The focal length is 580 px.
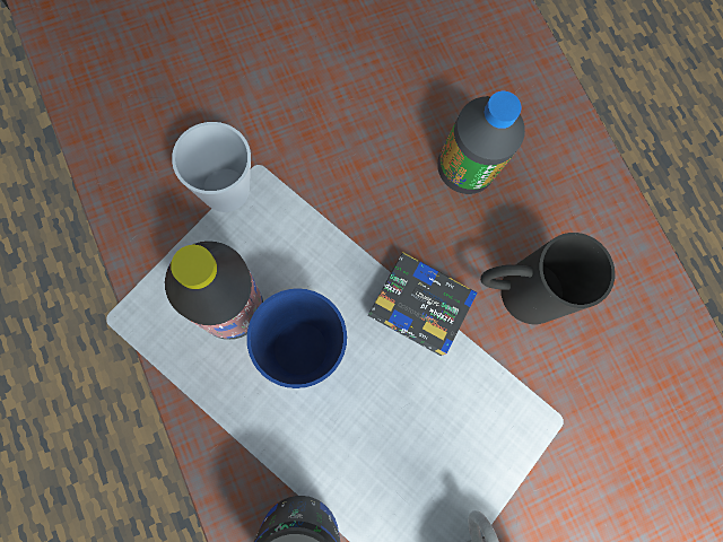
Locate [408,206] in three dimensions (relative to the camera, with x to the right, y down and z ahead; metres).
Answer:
(0.051, -0.071, 0.632)

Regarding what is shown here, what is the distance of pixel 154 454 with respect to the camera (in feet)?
4.002

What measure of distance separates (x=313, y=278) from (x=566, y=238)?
0.828 ft

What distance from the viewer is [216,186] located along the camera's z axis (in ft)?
2.018

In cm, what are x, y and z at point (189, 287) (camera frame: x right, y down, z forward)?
(-12.4, 1.2, 41.6)

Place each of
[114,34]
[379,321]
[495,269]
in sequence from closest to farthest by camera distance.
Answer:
[495,269]
[379,321]
[114,34]

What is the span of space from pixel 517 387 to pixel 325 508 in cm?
22.6

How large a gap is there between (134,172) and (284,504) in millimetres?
372

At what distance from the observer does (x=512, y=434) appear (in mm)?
585

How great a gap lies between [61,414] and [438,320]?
996mm

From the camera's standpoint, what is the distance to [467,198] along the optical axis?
640 mm

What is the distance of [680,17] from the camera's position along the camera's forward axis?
1.562 meters

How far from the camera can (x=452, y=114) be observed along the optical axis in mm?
661

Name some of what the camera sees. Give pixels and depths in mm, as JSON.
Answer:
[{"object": "cup", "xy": [214, 165], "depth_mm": 609}, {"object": "box", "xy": [423, 304], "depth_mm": 577}, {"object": "bottle", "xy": [481, 142], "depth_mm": 541}]

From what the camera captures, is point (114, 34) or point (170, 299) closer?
point (170, 299)

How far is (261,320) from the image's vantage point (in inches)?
19.74

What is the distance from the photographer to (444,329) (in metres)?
0.573

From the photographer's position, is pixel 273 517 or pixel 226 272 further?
pixel 273 517
